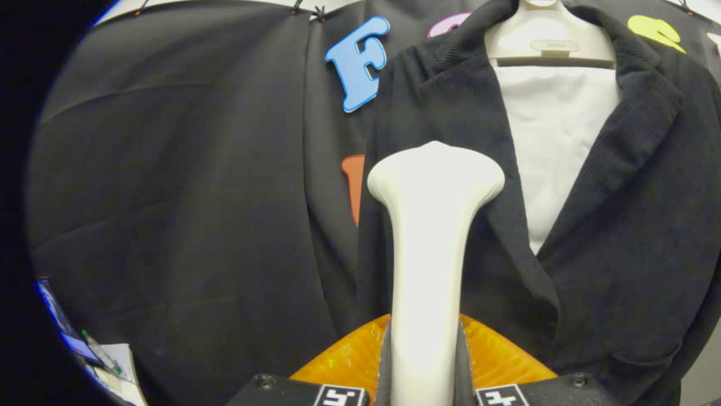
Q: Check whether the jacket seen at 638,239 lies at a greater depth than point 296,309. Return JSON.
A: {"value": false}
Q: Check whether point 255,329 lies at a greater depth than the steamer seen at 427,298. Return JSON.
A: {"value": true}
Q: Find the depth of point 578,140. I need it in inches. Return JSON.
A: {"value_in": 6.2}
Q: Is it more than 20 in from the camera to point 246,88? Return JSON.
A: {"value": true}
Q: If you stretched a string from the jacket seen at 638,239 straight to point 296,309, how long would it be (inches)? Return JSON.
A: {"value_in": 35.1}
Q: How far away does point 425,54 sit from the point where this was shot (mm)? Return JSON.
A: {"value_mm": 228}
